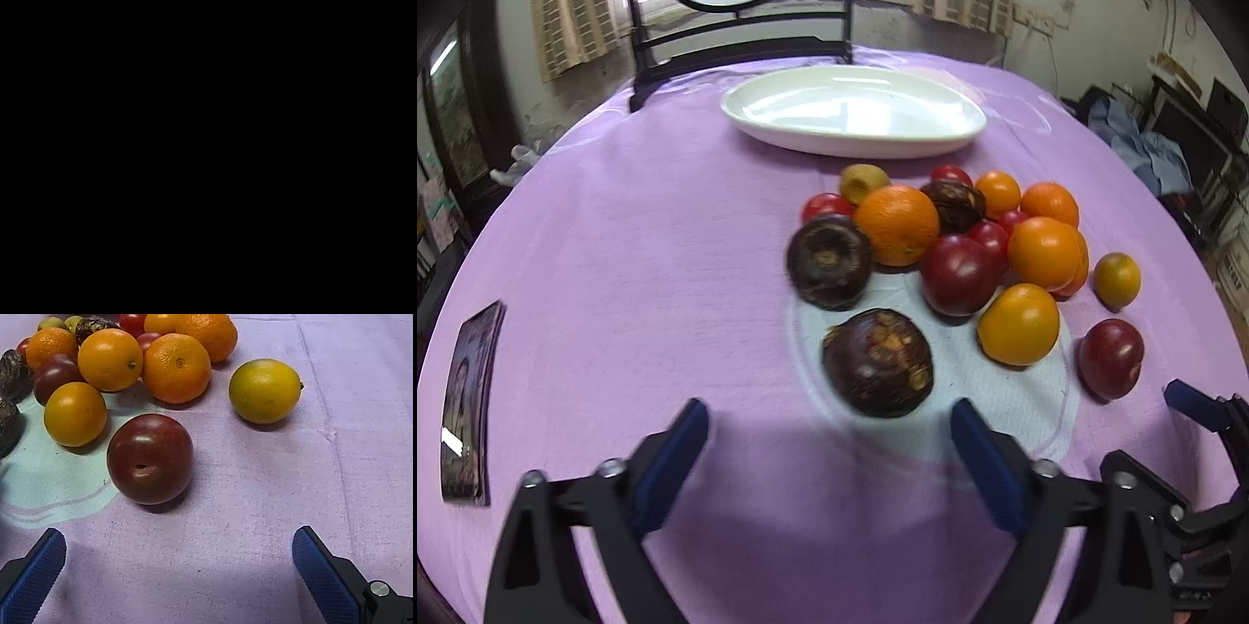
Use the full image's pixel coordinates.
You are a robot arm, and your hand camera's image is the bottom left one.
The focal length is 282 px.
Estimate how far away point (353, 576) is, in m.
0.070
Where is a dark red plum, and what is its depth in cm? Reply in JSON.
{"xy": [149, 458], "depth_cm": 11.6}
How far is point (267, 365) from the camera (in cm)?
14.3
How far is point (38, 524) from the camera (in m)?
0.135
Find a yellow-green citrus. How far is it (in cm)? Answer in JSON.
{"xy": [264, 391], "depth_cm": 14.0}
